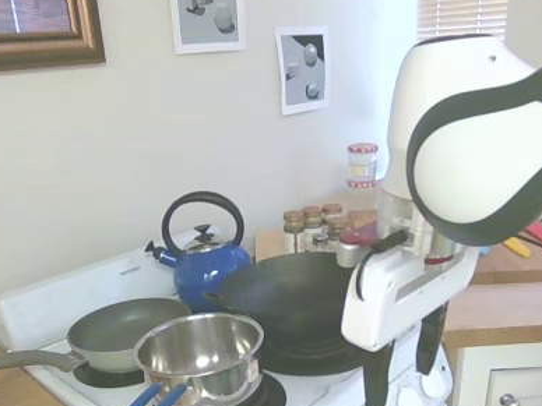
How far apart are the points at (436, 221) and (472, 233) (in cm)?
2.6
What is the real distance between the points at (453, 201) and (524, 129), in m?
0.059
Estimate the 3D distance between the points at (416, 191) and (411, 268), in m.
0.126
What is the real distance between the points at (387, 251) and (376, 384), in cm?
15.1
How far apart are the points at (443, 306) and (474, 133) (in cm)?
28.6
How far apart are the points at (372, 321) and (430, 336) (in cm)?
15.9
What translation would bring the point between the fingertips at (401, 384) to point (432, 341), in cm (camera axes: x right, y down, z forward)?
3.4, -4.7, 0.3
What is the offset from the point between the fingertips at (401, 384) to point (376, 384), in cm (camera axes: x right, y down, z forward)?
-3.7, -0.9, -4.4
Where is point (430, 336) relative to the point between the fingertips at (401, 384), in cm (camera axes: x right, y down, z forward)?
3.3, -5.2, 0.2
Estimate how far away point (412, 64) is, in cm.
44.8
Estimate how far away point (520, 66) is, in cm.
41.7
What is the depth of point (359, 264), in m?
0.462
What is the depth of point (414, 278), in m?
0.508
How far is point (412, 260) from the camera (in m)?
0.490
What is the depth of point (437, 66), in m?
0.433
